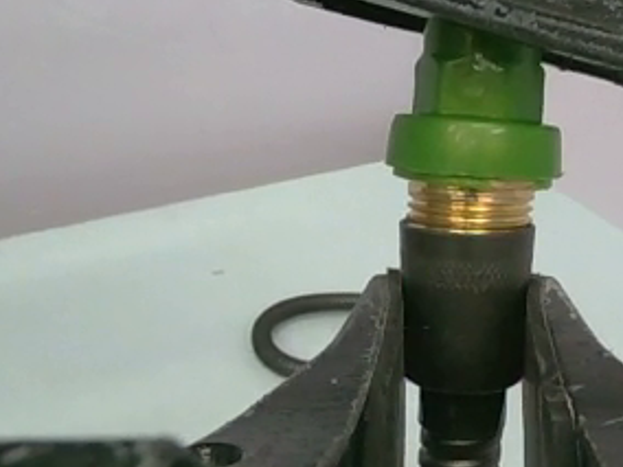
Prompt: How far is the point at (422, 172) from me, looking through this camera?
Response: Roughly 12.7 cm from the viewpoint.

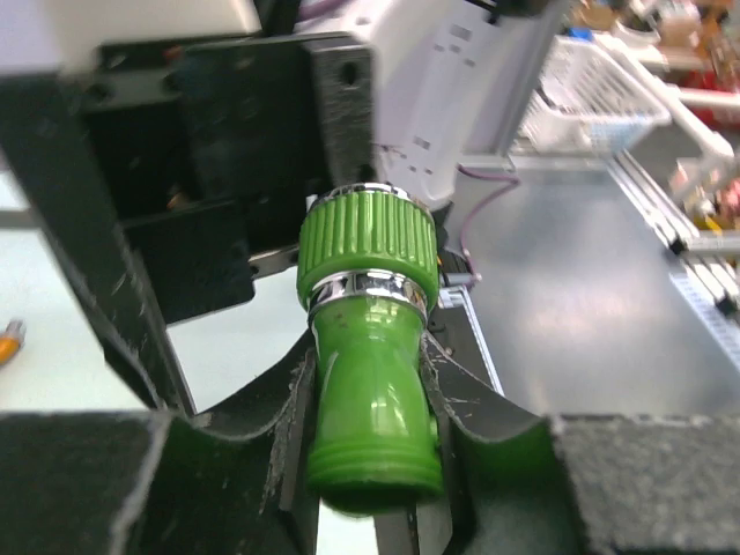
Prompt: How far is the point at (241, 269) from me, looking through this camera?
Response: Roughly 17.7 cm from the viewpoint.

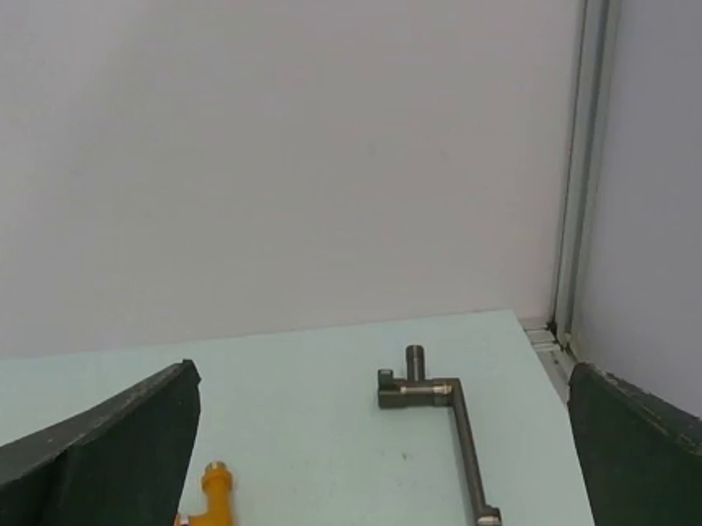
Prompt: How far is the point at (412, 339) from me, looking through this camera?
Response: Roughly 75.6 cm from the viewpoint.

